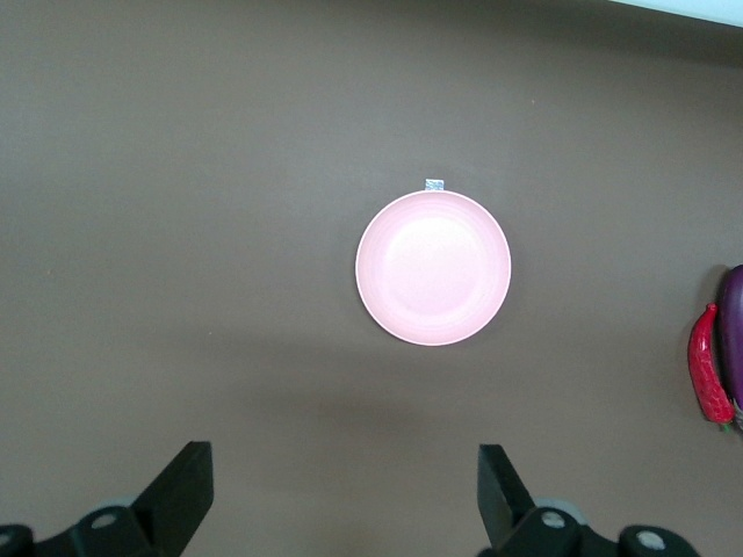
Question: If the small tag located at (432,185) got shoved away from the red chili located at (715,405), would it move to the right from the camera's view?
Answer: No.

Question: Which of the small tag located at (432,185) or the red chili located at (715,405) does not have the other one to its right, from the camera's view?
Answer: The red chili.

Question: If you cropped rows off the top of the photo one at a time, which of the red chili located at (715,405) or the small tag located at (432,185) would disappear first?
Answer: The small tag.

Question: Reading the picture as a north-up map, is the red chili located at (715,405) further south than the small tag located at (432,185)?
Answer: Yes.

